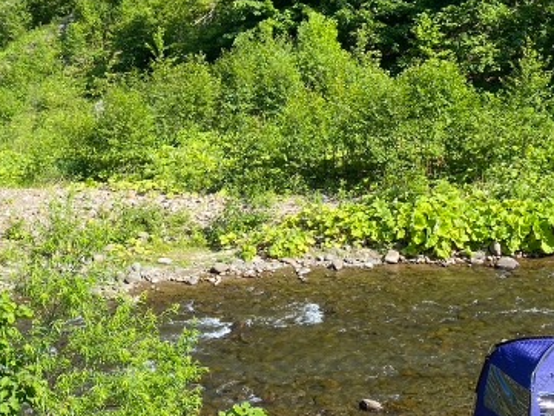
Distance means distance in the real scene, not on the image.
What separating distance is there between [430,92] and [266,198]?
482 cm

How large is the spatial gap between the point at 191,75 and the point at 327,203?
7.63 metres

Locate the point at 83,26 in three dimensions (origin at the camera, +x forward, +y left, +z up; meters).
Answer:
(32.79, 8.17, 7.65)

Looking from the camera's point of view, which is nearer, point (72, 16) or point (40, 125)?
point (40, 125)

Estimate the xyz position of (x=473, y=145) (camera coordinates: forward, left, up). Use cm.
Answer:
(1920, -472, 153)

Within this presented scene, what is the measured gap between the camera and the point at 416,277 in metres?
16.2

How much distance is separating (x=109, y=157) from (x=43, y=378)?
15.5 metres

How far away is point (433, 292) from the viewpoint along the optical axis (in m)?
15.3

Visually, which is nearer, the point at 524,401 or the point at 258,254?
the point at 524,401

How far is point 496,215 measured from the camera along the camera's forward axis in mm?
17344

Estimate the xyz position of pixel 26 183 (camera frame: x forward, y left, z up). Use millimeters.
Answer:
(22657, 7256, 718)

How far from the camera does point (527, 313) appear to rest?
46.1 ft

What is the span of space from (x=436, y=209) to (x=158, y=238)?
6.32m

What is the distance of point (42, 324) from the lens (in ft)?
24.7

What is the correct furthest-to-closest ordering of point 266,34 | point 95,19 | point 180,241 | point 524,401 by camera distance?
point 95,19, point 266,34, point 180,241, point 524,401

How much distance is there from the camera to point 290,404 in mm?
11526

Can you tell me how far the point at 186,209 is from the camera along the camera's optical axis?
19.4 meters

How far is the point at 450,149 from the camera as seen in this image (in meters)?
19.5

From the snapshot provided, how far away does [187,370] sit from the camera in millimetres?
7733

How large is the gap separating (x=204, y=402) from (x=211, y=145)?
1190 cm

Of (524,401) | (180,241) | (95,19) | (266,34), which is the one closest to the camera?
(524,401)

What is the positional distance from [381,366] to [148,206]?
876cm
